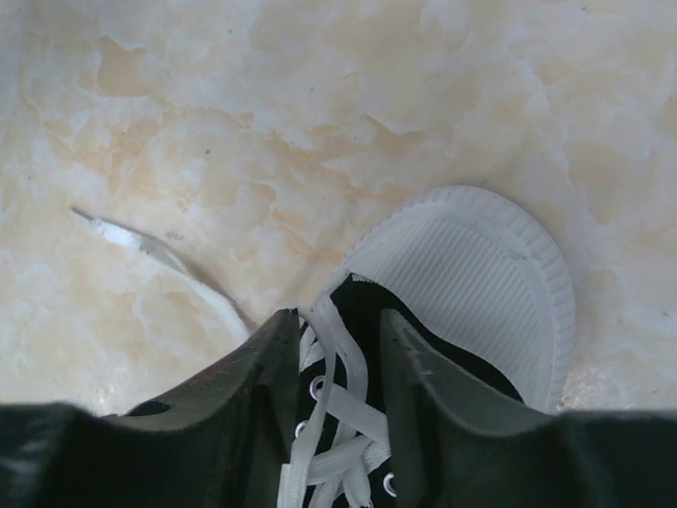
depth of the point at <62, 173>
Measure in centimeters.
It's roughly 25.1 centimeters from the lens.
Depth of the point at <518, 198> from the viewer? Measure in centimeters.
It's roughly 17.9 centimeters from the lens.
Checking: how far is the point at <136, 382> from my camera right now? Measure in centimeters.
Looks like 23.9 centimeters.
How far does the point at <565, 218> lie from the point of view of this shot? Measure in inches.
6.8 inches or so.
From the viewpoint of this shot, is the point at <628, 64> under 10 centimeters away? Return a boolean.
False
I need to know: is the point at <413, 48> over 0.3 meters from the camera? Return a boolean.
False
